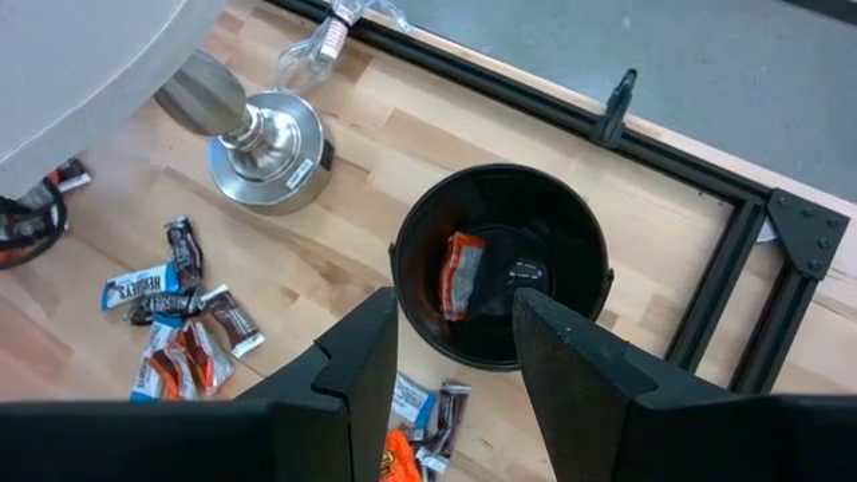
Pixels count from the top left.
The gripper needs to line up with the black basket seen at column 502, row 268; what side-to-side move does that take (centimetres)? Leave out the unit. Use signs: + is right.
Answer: +6.0
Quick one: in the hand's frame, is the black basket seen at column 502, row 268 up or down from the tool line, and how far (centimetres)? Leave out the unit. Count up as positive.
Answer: -11.6
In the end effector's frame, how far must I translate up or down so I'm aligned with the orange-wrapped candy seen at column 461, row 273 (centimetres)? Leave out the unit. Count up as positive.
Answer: -11.7
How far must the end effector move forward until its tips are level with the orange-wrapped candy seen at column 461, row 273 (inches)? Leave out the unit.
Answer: 10.7
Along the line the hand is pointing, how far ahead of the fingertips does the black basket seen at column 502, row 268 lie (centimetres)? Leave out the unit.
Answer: 28.3
